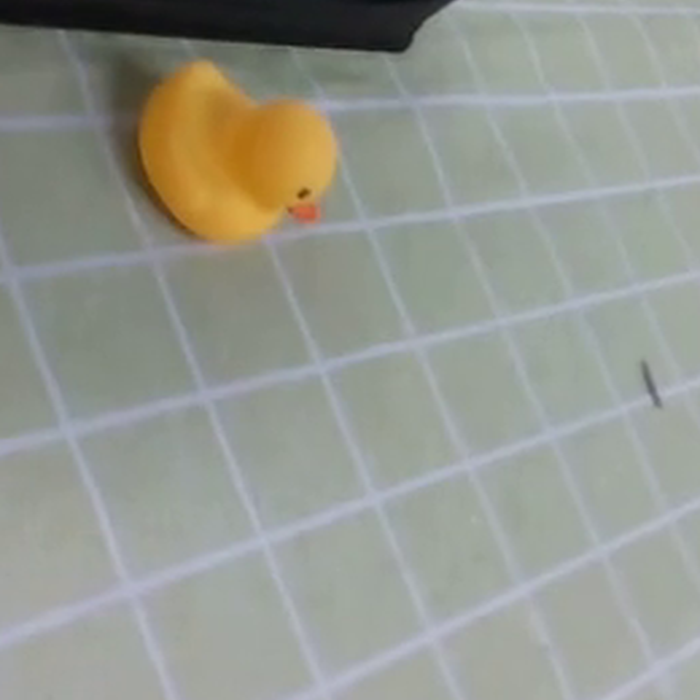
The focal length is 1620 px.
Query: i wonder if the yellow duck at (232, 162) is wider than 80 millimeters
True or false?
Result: False.
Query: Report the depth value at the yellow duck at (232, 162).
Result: The yellow duck at (232, 162) sits about 17.0 inches away.
